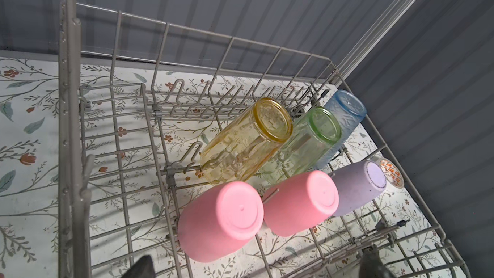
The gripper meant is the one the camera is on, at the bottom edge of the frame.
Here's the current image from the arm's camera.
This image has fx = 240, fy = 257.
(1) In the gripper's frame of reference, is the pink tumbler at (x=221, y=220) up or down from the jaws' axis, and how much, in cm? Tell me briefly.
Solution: Shift 10 centimetres down.
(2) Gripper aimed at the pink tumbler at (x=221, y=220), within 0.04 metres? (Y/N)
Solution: N
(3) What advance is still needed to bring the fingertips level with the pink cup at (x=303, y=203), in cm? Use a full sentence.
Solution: The fingertips would come level with the pink cup at (x=303, y=203) after a forward move of 19 centimetres.
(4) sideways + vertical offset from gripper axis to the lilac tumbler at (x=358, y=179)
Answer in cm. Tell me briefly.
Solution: Move 18 centimetres to the right and 17 centimetres down.
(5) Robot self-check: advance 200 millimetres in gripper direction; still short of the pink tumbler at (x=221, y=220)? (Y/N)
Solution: N
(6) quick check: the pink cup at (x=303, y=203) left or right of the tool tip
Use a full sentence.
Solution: The lateral correction needed for the pink cup at (x=303, y=203) is to the right.
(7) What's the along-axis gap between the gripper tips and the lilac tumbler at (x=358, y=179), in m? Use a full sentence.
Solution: For the fingertips to be even with the lilac tumbler at (x=358, y=179), the arm must advance 0.27 metres.
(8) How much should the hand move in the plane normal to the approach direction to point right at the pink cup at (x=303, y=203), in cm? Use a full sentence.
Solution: It's 7 centimetres to the right and 14 centimetres down in the gripper's frame.
